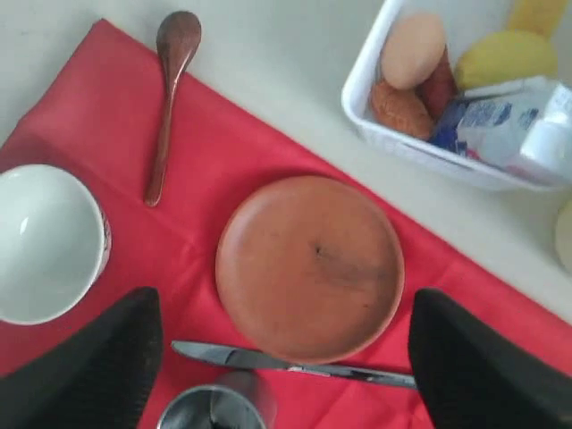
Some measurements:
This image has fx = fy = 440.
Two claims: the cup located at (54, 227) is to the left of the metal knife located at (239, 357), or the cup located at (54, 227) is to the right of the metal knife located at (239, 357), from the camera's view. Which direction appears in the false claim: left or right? Right.
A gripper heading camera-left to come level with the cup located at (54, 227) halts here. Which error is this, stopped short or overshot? Stopped short.
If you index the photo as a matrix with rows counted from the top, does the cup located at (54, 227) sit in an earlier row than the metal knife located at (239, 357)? Yes.
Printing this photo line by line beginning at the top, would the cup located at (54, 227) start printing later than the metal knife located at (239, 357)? No.
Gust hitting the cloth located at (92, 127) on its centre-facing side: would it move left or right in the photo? Left.
